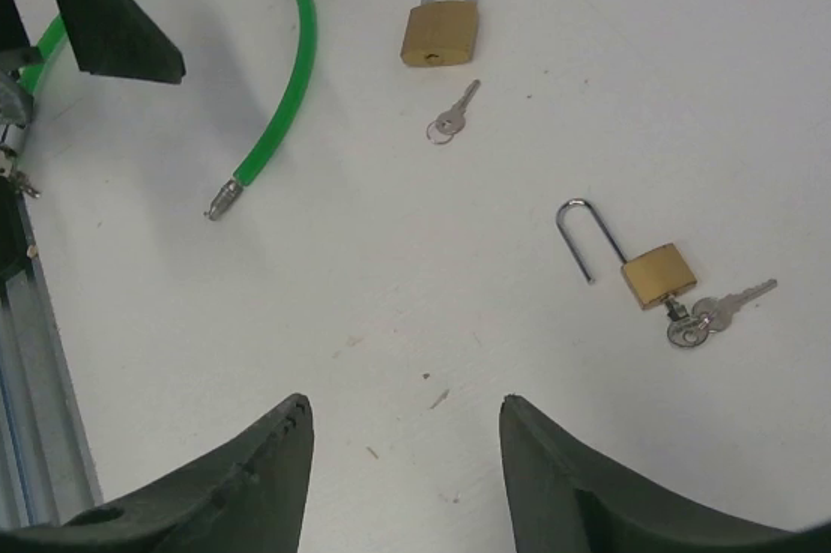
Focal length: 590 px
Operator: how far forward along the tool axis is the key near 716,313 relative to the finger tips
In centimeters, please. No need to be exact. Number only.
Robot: 12
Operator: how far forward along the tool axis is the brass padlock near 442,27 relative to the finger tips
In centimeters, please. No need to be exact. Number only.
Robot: 33
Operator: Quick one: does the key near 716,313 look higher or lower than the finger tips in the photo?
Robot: Higher.
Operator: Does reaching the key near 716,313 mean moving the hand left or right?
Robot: right
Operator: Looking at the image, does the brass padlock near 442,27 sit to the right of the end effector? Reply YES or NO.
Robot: YES.
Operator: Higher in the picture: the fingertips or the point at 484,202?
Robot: The point at 484,202.
